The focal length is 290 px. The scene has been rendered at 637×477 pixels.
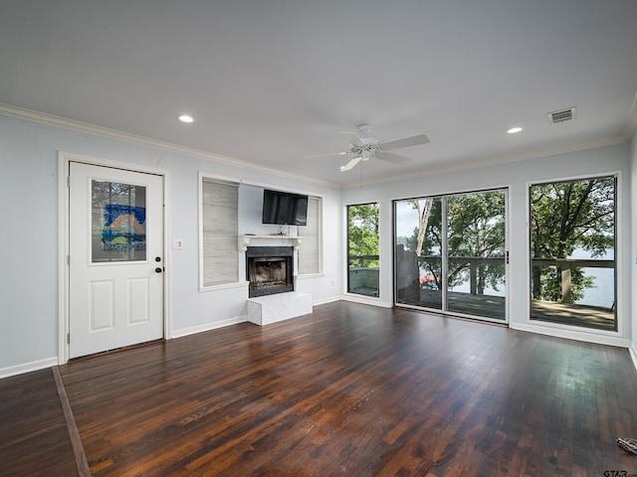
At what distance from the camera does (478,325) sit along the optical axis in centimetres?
455

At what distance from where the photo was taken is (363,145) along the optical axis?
3.16 m

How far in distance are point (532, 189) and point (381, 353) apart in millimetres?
3337

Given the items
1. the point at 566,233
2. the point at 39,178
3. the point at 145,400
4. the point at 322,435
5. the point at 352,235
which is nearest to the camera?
the point at 322,435

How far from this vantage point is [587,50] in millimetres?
1976

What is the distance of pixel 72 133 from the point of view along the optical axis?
322 cm

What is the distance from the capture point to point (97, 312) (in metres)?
3.39

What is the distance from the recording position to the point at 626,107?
2812 millimetres

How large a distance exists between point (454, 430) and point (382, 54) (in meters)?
2.66

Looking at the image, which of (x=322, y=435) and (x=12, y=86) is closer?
(x=322, y=435)

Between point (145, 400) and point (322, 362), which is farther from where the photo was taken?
point (322, 362)

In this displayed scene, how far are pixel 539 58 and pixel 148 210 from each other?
422cm

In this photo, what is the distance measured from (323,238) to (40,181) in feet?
14.4

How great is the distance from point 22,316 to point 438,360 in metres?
4.30

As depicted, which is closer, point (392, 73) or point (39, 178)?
point (392, 73)

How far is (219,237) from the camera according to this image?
4.61 metres

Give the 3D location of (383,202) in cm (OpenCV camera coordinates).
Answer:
(132, -73, 595)

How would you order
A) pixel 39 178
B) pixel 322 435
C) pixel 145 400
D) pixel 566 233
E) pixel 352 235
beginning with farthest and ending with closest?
pixel 352 235, pixel 566 233, pixel 39 178, pixel 145 400, pixel 322 435

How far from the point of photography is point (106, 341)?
3.45 m

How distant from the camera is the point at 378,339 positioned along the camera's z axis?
3932mm

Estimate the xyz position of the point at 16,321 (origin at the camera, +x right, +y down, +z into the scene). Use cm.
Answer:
(-296, 82, 289)

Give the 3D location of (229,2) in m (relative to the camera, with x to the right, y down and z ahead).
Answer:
(-0.48, -1.28, 1.60)

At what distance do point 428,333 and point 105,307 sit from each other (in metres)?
4.14
